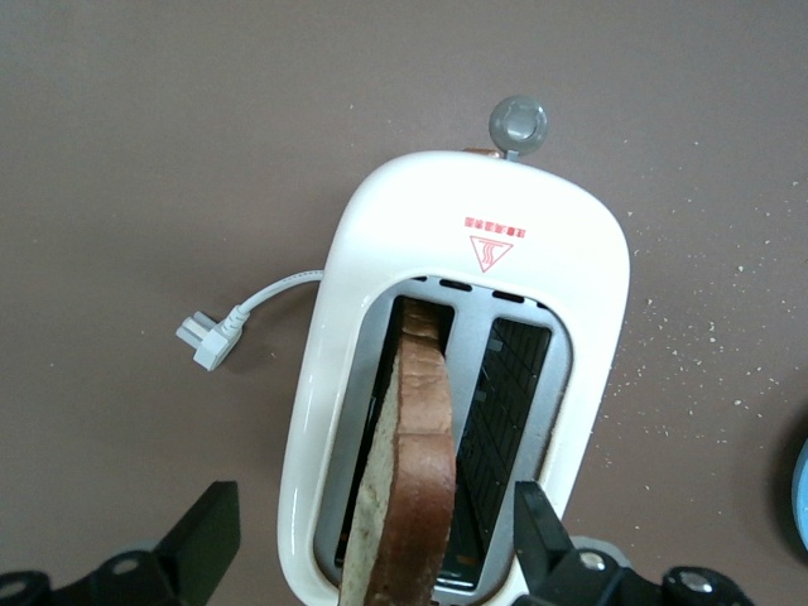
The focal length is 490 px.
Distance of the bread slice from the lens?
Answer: Somewhere near 13.3 centimetres.
